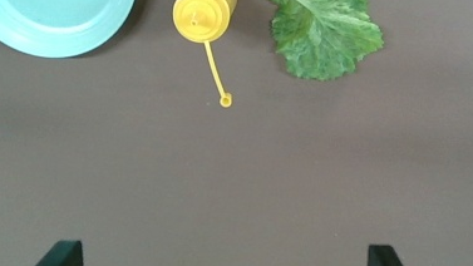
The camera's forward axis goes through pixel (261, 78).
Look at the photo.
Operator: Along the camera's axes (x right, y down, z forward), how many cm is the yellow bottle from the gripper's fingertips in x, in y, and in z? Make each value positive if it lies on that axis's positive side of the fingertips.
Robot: -3.6, -11.8, 22.8
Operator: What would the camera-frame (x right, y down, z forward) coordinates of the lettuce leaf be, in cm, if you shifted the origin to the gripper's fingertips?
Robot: 7.9, -11.3, 36.7
